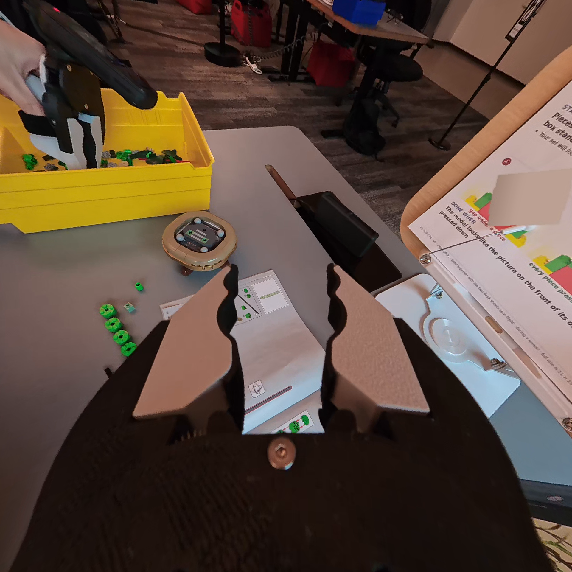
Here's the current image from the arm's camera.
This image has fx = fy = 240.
distance from camera to point (300, 328)? Use feet.
I'd say 1.2 feet.
Nearer to camera: point (294, 21), or point (532, 118)?
Point (532, 118), it seems.
How far is point (300, 328) away from point (569, 6)? Use feet.
~25.0 feet
Depth to point (467, 117), please. Use feet.
It's roughly 10.6 feet from the lens.
Is it the case that point (569, 6) lies farther from the camera than point (486, 121)? (Y/N)
Y
Is point (161, 361) at less than 0.16 feet from the camera? (Y/N)
N
